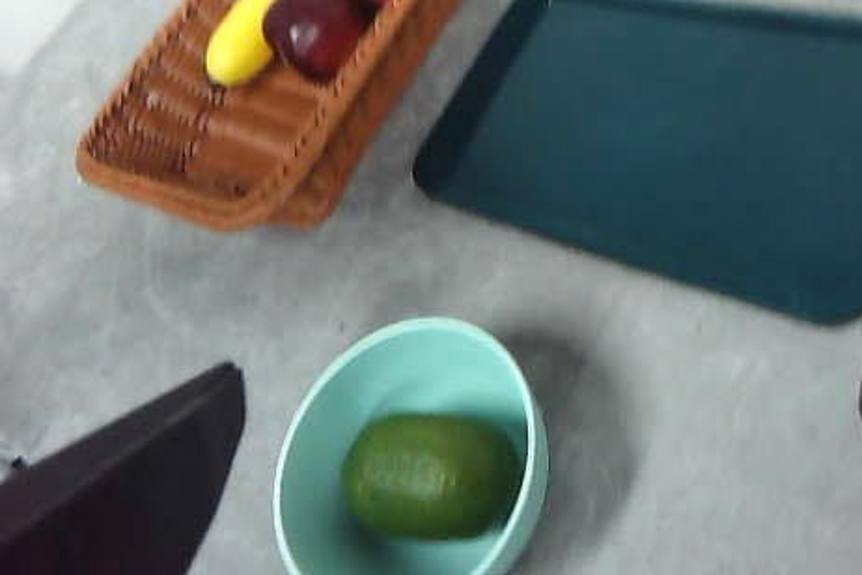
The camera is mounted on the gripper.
Aligning the TCP with the bowl at (x=323, y=458) requires a shift to the left.
In the wrist camera image, pointing straight at the bowl at (x=323, y=458) requires the gripper to move down.
Ignoring sideways offset, the bowl at (x=323, y=458) is ahead of the fingertips along the tool axis by 0.19 metres.
